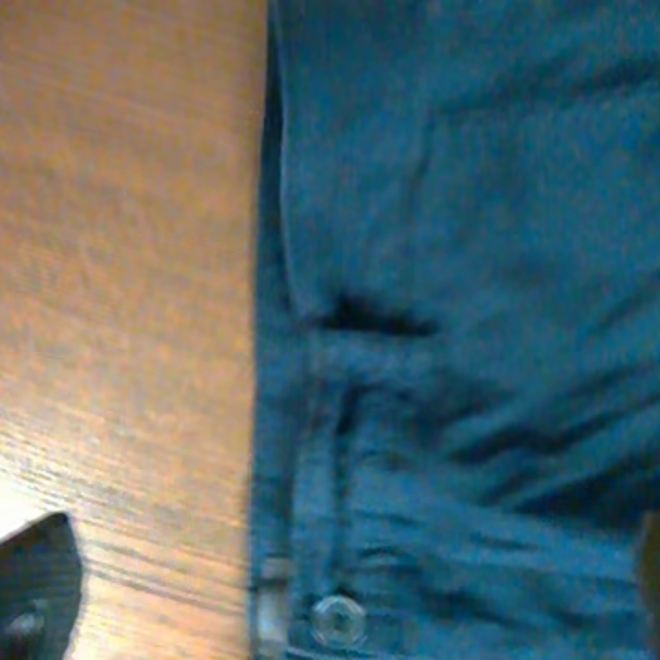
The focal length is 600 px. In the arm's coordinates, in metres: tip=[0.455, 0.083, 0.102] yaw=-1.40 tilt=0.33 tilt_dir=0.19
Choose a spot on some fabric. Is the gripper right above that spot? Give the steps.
Fabric: at (604, 272)
Going straight down, the gripper lands at: (363, 392)
Gap right in the picture ~ 0.078 m
Gap up in the picture ~ 0.042 m
Picture right, in the arm's axes = (cos(yaw), sin(yaw)) = (cos(-1.40), sin(-1.40)) = (0.170, -0.985)
Picture up, in the arm's axes = (-sin(yaw), cos(yaw)) = (0.985, 0.170)
Move = gap right * picture right + gap up * picture up = 0.078 * (0.170, -0.985) + 0.042 * (0.985, 0.170) = (0.055, -0.070) m
Target = tip + move = (0.455, 0.083) + (0.055, -0.070) = (0.510, 0.013) m
Length of the move = sqrt(0.055**2 + (-0.070)**2) = 0.089 m
Lined up (within 0.02 m)? 0.089 >= 0.02, so no
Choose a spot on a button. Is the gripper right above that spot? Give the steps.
Button: at (338, 615)
Going straight down, the gripper lands at: (363, 392)
Gap right in the picture ~ -0.008 m
Gap up in the picture ~ -0.082 m
Picture right, in the arm's axes = (cos(yaw), sin(yaw)) = (cos(-1.40), sin(-1.40)) = (0.170, -0.985)
Picture up, in the arm's axes = (-sin(yaw), cos(yaw)) = (0.985, 0.170)
Move = gap right * picture right + gap up * picture up = -0.008 * (0.170, -0.985) + (-0.082) * (0.985, 0.170) = (-0.082, -0.006) m
Target = tip + move = (0.455, 0.083) + (-0.082, -0.006) = (0.373, 0.077) m
Length of the move = sqrt((-0.082)**2 + (-0.006)**2) = 0.082 m
Lined up (within 0.02 m)? 0.082 >= 0.02, so no
